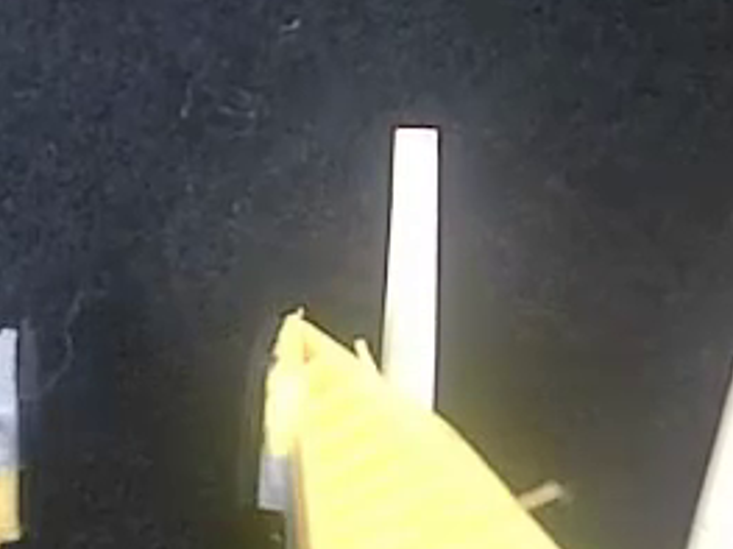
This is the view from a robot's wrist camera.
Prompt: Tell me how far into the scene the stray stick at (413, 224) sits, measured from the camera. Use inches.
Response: 6 in.

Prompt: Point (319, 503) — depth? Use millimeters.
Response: Close to 104 mm.

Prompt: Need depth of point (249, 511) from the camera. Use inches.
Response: I'd estimate 6 in.

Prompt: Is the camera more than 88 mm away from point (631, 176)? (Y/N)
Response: Y

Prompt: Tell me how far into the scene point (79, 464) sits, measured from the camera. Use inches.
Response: Its depth is about 5 in.

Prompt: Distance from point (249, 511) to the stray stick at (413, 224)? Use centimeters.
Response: They're about 4 cm apart.

